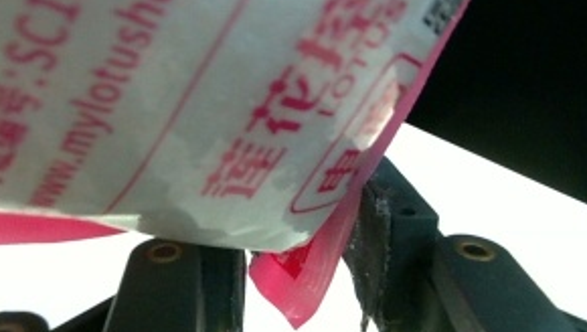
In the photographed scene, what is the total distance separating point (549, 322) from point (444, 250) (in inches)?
0.74

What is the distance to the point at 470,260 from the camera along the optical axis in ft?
0.236

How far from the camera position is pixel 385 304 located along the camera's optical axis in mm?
81

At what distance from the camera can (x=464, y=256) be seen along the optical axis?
0.073m

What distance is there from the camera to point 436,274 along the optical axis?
0.073m

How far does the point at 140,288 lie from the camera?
62mm

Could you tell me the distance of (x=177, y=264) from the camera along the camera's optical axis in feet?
0.219

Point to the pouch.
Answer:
(134, 59)

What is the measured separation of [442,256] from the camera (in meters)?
0.073

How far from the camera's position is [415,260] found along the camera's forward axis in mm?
79

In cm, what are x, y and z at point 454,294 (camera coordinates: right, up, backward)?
(2.3, -1.8, -6.6)

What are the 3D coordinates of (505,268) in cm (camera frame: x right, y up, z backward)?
(3.2, -1.5, -7.0)
